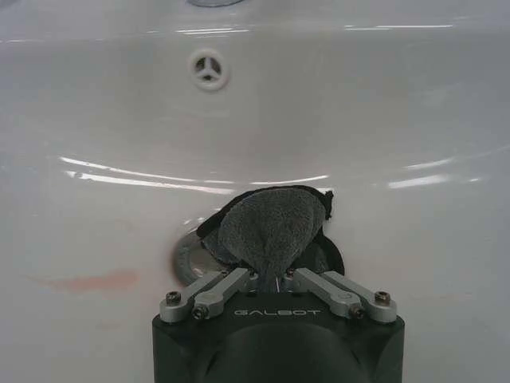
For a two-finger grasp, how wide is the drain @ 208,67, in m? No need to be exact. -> Roughly 0.03 m.
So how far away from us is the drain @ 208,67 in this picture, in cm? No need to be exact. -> The depth is 22 cm.
